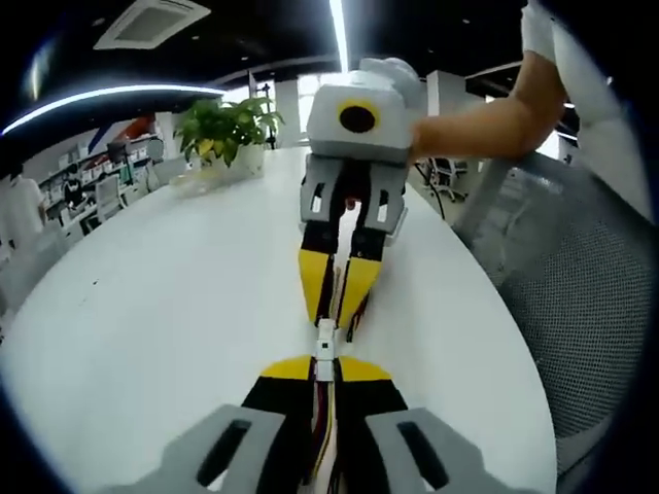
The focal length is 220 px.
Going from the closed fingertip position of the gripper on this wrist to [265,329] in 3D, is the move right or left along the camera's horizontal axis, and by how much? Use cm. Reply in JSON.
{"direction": "left", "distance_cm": 4.9}

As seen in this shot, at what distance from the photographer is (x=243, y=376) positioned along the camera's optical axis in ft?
0.427

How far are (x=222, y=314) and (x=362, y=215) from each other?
151mm

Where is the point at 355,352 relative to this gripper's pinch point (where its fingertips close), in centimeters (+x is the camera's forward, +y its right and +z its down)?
(2.2, 2.3, 2.0)

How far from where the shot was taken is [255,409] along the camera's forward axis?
0.186ft

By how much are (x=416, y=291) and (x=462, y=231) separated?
18.2 centimetres

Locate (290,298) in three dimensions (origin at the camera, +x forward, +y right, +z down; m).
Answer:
(0.198, -0.034, 0.040)

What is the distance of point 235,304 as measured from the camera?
0.193 metres

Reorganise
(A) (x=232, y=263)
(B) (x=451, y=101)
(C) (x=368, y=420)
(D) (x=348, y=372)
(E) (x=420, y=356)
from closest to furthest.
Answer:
(C) (x=368, y=420) → (D) (x=348, y=372) → (E) (x=420, y=356) → (A) (x=232, y=263) → (B) (x=451, y=101)

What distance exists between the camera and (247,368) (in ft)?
0.444

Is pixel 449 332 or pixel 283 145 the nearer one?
pixel 449 332

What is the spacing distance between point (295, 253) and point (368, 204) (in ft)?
0.433

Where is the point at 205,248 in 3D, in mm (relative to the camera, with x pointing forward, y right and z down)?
(287, -181, -11)

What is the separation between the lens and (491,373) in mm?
111

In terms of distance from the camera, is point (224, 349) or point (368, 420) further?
point (224, 349)

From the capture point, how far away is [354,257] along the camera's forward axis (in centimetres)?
14.4

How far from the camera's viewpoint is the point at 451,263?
9.12 inches

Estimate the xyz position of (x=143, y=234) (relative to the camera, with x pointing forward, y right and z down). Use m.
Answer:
(0.367, -0.423, -0.050)

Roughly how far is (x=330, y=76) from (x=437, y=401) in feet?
20.166

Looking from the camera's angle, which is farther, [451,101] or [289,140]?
[289,140]

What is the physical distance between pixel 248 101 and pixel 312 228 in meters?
0.678

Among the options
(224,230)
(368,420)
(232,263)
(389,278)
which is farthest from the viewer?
(224,230)

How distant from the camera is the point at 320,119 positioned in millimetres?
132

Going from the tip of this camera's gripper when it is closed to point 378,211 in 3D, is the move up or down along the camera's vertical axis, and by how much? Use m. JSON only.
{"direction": "up", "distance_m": 0.083}

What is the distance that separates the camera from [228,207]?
1.443 feet

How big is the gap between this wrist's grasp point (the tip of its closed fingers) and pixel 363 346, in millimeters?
43

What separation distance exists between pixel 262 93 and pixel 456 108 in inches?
169.60
